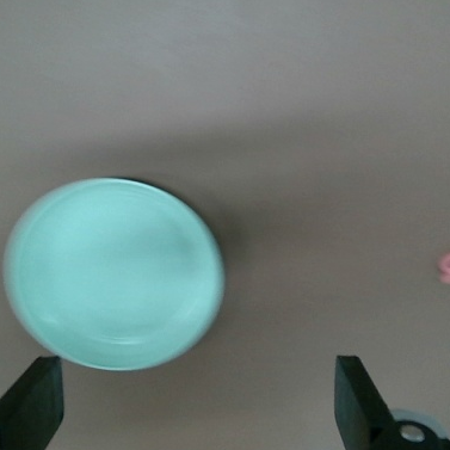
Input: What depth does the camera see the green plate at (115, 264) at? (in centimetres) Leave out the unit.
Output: 45.8
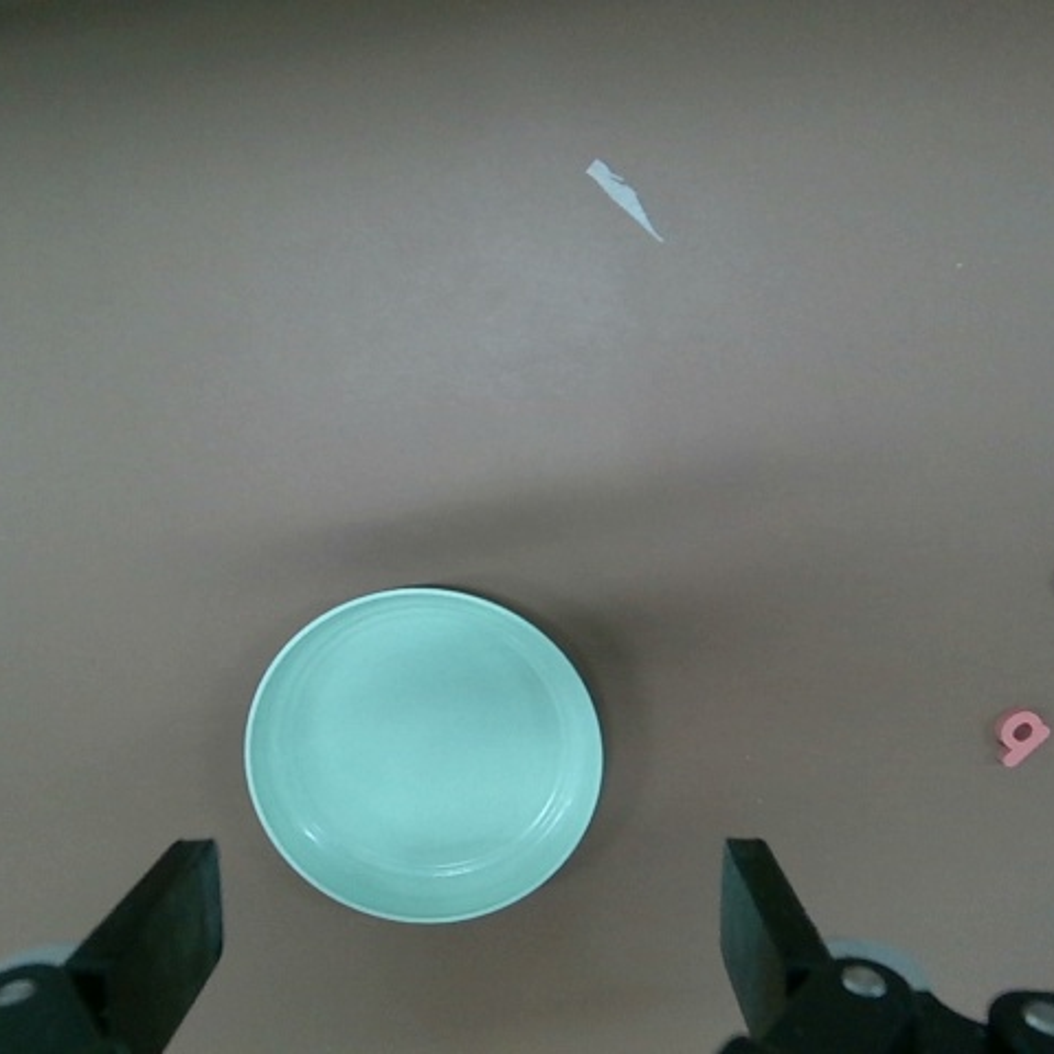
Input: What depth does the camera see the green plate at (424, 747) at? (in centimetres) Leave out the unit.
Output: 49.0
